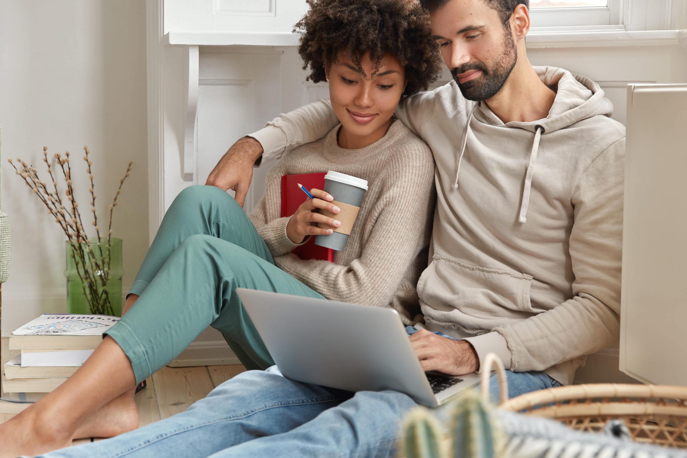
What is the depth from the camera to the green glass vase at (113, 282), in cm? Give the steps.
Opposite edges: (91, 239), (90, 313)
Real span across the view ~ 25.8 cm
Apparent span = sqrt((91 - 90)**2 + (313 - 239)**2) = 74 px
Focal length ~ 630 px
Depth = focal length * real span / apparent span = 630 * 25.8 / 74 = 219.6 cm
